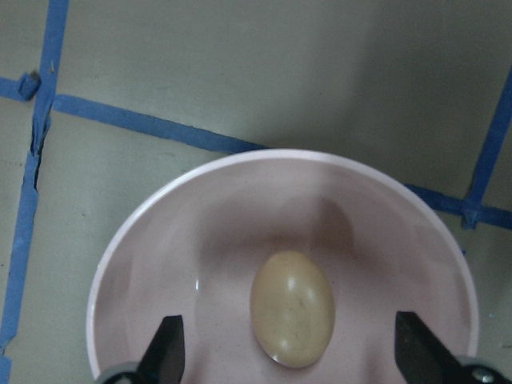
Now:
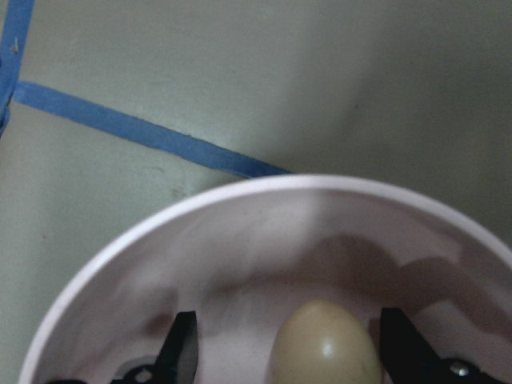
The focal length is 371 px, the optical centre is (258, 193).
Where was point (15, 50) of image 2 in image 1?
[52, 70]
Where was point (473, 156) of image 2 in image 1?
[412, 125]
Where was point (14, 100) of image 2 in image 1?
[54, 109]
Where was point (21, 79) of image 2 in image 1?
[58, 93]
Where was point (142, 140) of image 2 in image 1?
[155, 132]
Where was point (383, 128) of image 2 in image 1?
[341, 109]
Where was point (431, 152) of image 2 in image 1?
[380, 124]
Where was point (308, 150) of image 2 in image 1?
[284, 131]
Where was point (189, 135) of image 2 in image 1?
[191, 126]
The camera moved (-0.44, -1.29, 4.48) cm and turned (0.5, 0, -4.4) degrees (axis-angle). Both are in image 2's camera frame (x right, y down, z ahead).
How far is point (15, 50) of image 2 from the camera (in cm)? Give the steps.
Same point in image 1: (52, 70)
Lens distortion: small
With the camera's turn undone = (52, 70) rotated by (-0.5, 0, 4.4) degrees = (63, 58)
Disparity in x = 63 − 15 = 48 px
Pixels from centre = 63 − 258 = -195 px
Depth = (focal length × move right − pixels from centre × move ahead) / disparity = (371 × (-0.44) − (-195) × 4.48) / 48 = (-163.24 − (-873.6)) / 48 = 710.36 / 48 = 14.8 cm
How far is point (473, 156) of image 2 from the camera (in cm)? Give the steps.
Same point in image 1: (412, 125)
Lens distortion: small
With the camera's turn undone = (412, 125) rotated by (-0.5, 0, 4.4) degrees = (416, 140)
Disparity in x = 416 − 473 = -57 px
Pixels from centre = 416 − 258 = 158 px
Depth = (focal length × move right − pixels from centre × move ahead) / disparity = (371 × (-0.44) − 158 × 4.48) / (-57) = (-163.24 − 707.84) / (-57) = -871.08 / (-57) = 15.3 cm
